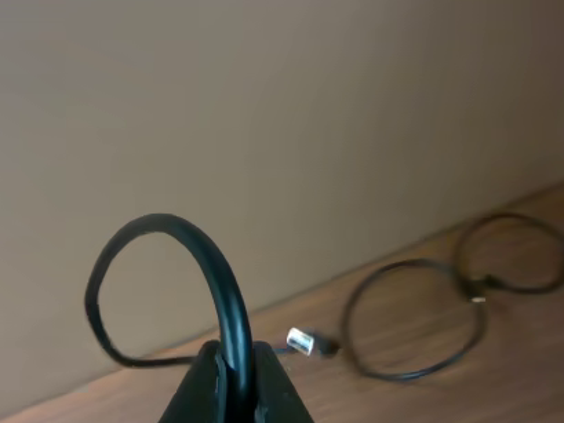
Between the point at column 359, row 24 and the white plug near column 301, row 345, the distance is 372 mm.
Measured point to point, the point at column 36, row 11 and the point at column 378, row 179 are 398 mm apart.
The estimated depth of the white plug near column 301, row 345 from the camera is 561 mm.
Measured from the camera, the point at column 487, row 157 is 594 mm away.
